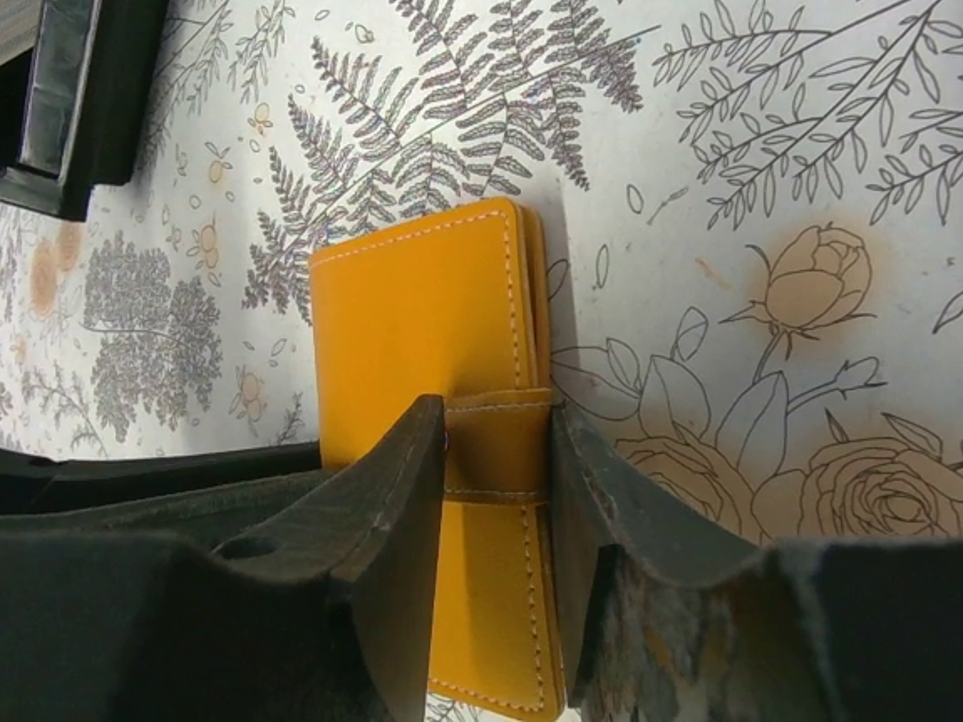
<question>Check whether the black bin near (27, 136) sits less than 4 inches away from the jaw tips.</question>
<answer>nope</answer>
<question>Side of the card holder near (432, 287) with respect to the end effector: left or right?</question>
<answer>left</answer>
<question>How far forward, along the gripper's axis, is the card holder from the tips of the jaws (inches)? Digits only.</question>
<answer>1.2</answer>
